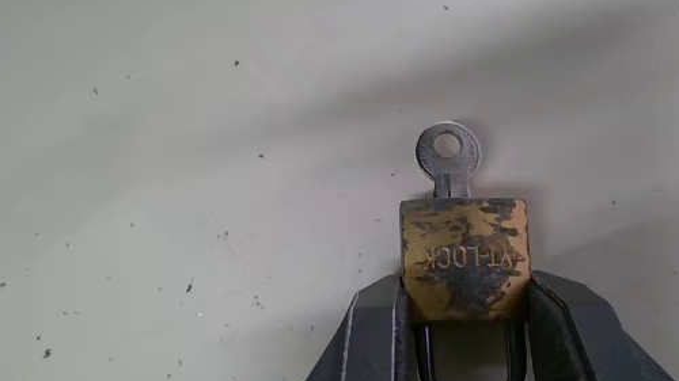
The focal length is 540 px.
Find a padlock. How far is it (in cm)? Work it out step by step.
Location: (465, 242)
Edges: (402, 275), (530, 271)
Span in the image = sqrt((530 - 402)**2 + (275 - 271)**2) = 128 px
Physical span ~ 2.2 cm
Depth = focal length * physical span / span in the image = 540 * 2.2 / 128 = 9.3 cm
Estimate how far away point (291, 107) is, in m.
0.111
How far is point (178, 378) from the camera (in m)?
0.103
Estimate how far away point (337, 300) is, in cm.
10.5
